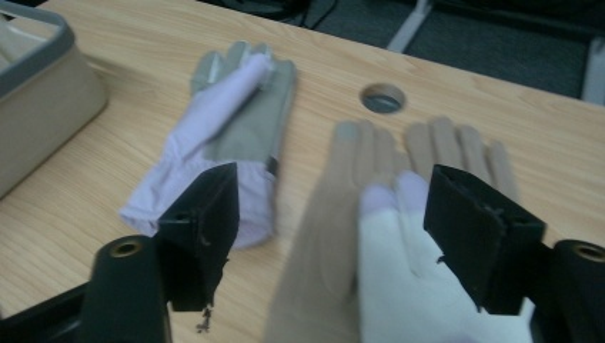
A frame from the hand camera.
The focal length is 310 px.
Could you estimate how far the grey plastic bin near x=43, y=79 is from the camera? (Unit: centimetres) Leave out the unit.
27.0

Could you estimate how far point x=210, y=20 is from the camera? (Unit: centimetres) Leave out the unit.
43.9

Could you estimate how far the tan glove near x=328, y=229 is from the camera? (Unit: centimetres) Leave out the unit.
25.3

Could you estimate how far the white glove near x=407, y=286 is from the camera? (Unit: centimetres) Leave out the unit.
18.1

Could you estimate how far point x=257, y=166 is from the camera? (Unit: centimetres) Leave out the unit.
25.8

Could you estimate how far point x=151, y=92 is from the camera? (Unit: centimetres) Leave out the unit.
35.5

